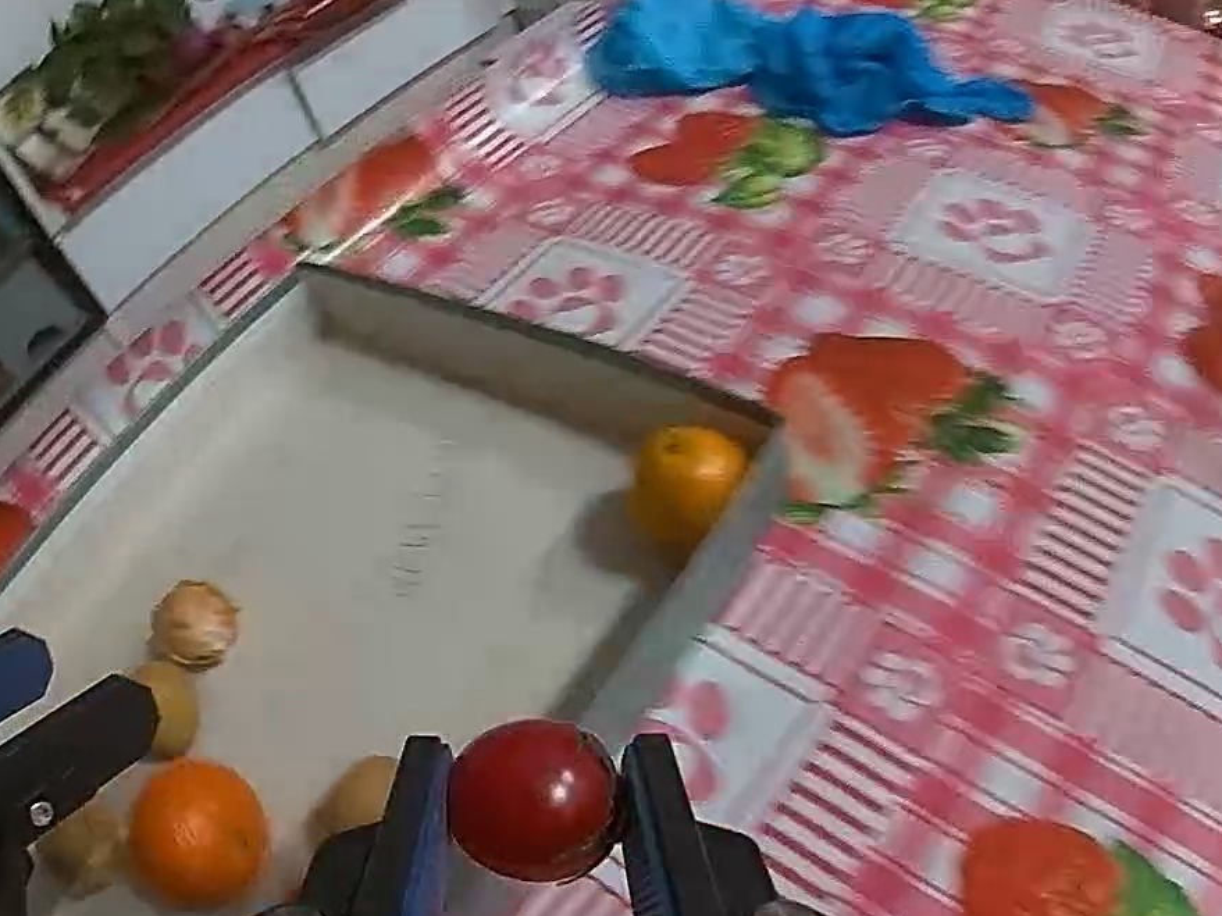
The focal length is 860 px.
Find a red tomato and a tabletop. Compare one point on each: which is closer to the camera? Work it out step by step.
Red tomato: at (533, 802), depth ≈ 10.8 cm
Tabletop: at (1176, 602), depth ≈ 18.9 cm
Compare the depths: 10.8 < 18.9
Answer: red tomato
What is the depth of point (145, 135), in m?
1.32
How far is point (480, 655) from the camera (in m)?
0.24
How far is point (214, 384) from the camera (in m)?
0.31
